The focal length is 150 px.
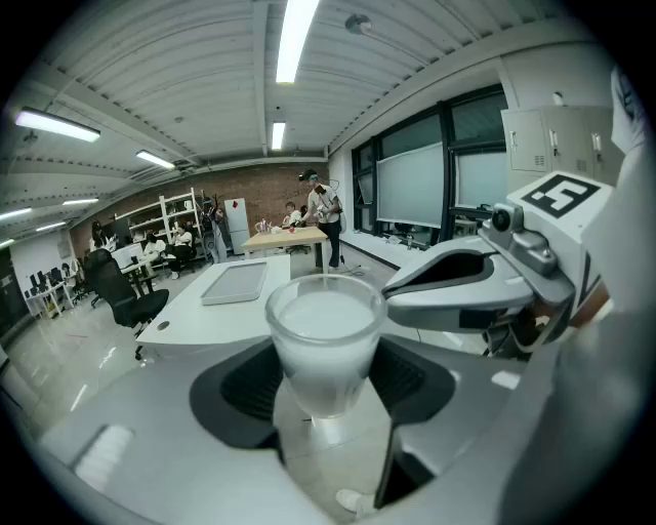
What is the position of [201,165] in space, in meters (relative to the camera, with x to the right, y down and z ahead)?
(-3.236, -2.495, 2.961)

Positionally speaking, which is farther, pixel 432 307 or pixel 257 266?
pixel 257 266

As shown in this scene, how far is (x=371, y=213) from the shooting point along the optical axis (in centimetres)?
324.2

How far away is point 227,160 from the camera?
3.300m

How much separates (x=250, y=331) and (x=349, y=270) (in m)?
2.280

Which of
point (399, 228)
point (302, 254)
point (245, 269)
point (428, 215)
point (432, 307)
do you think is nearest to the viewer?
point (432, 307)

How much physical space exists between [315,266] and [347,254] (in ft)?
3.011

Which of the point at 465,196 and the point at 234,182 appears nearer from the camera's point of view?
the point at 465,196

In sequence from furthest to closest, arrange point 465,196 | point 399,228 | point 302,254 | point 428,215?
1. point 302,254
2. point 399,228
3. point 428,215
4. point 465,196

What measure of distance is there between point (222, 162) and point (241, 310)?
15.383 feet

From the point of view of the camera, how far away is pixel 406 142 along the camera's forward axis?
2.030 metres

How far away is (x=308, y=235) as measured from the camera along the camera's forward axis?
1.843 meters

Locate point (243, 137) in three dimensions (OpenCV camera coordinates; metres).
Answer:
(-1.740, -2.599, 2.491)

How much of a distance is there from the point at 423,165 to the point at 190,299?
2915mm

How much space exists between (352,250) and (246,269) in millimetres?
3011

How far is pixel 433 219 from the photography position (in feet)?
6.530

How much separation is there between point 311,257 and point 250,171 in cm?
293.9

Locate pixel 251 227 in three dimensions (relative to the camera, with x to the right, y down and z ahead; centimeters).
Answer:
(-211.0, -98.2, 405.2)

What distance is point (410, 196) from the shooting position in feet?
7.430

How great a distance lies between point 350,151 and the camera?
3302 millimetres

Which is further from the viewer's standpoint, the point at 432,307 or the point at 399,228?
the point at 399,228

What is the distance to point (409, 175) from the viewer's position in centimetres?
216.4

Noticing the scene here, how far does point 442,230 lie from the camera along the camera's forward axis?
1741mm
